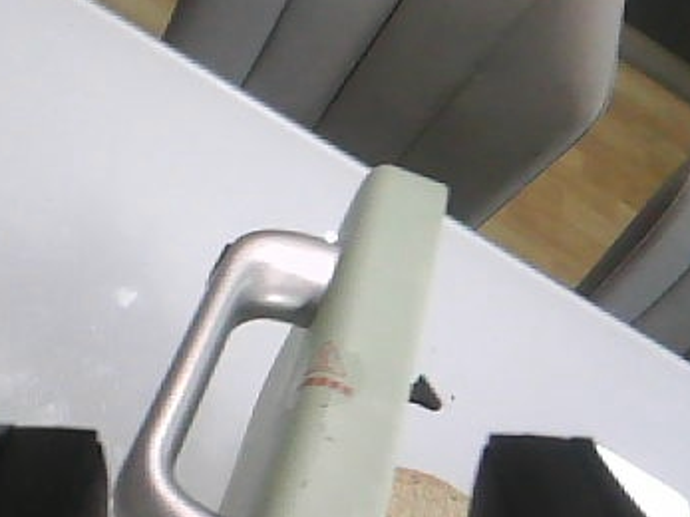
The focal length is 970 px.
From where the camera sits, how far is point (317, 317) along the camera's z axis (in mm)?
194

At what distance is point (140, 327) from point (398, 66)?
715mm

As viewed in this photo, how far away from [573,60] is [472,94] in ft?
0.416

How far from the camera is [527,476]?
10.5 cm

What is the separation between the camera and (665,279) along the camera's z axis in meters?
1.225

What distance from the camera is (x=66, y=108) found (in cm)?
66.5

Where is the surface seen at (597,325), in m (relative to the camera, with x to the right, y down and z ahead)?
(0.212, 0.056, 0.832)

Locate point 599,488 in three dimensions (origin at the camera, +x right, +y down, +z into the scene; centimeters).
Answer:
(2.6, 2.4, 10.3)

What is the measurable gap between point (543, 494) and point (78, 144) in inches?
23.30

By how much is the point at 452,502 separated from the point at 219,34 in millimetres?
785

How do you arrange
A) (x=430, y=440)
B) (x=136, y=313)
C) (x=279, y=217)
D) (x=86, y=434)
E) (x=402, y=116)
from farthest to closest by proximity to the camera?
1. (x=402, y=116)
2. (x=279, y=217)
3. (x=430, y=440)
4. (x=136, y=313)
5. (x=86, y=434)

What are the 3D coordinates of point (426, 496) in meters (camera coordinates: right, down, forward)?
(0.041, 0.121, 0.497)

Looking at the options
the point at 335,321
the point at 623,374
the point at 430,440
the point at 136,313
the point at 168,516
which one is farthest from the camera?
the point at 623,374

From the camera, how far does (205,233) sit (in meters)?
0.657

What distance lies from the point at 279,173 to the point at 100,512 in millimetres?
643

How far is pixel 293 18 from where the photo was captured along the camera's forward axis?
1.184 meters

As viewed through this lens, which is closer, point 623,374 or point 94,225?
point 94,225

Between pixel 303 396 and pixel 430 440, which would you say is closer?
pixel 303 396

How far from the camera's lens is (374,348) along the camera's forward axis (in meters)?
0.182

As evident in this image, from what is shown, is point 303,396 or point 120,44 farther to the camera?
point 120,44

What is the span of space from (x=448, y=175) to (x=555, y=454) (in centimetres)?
109.6

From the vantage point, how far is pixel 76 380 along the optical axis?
531 mm

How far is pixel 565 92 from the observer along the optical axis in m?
1.101
